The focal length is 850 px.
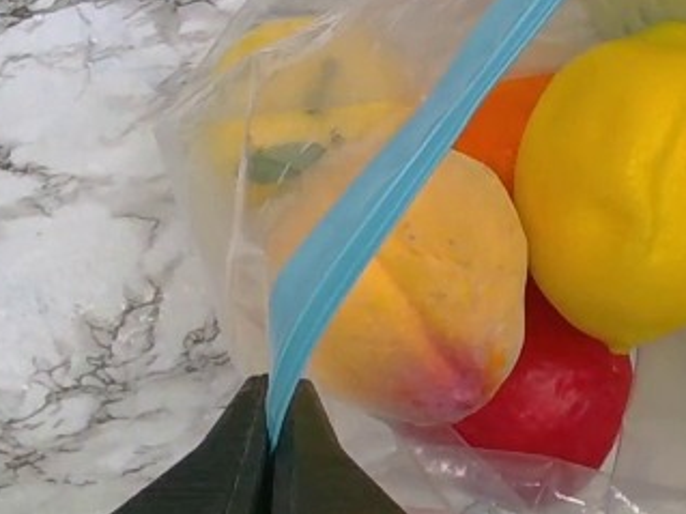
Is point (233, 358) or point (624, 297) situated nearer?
point (624, 297)

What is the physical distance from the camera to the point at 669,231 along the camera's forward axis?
0.691 ft

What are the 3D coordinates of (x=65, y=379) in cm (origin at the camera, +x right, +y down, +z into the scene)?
(-10.6, 4.7, 31.7)

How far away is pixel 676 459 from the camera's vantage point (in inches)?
13.32

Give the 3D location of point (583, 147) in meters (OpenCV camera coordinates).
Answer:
(0.062, -0.028, 0.220)

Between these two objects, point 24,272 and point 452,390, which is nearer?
point 452,390

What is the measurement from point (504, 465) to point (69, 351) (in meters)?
0.169

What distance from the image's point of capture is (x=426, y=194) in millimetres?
216

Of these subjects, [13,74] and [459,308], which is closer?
[459,308]

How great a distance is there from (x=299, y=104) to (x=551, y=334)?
100 millimetres

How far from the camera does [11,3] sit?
0.330m

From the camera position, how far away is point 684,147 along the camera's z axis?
20.9 centimetres

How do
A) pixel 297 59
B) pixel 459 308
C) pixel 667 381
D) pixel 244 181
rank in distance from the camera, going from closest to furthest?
pixel 459 308, pixel 244 181, pixel 297 59, pixel 667 381

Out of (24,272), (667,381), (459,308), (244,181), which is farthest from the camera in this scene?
(667,381)

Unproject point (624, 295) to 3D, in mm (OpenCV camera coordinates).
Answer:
(73, 10, 220)

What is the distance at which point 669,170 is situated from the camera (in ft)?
0.684

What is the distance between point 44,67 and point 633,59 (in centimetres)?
22.1

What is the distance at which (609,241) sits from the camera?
216mm

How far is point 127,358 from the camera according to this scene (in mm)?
320

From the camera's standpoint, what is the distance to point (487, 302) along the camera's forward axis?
0.695ft

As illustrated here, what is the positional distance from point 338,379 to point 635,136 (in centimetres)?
9.8

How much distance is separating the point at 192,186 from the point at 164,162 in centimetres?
1.8

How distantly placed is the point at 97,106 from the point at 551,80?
17.7 cm
